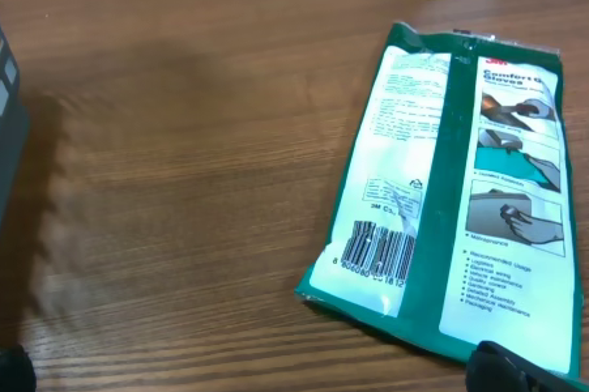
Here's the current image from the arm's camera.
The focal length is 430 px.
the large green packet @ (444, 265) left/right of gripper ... right
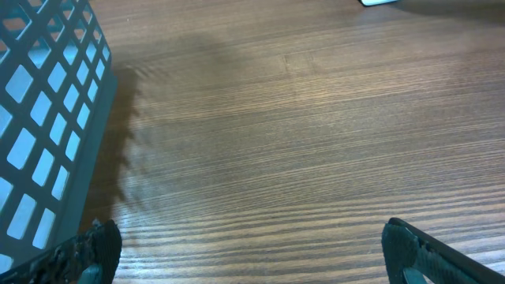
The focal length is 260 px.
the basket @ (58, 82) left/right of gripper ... left
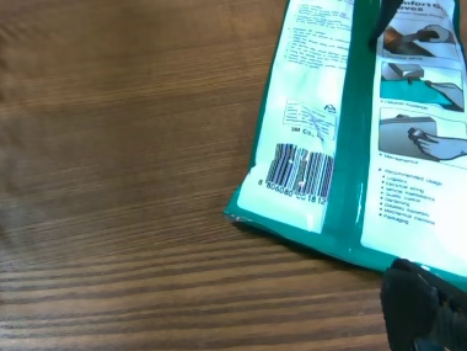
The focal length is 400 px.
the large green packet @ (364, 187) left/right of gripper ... right
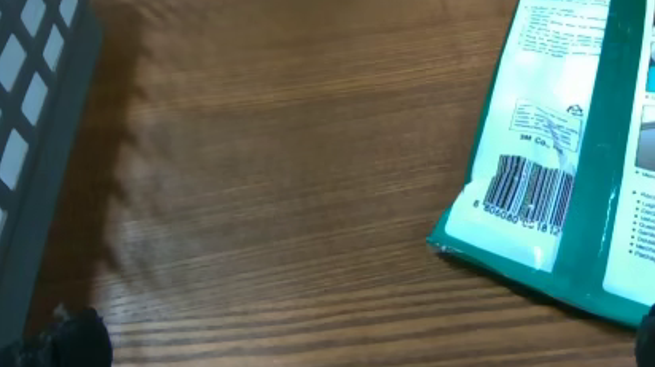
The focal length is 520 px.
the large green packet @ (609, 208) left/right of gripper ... right
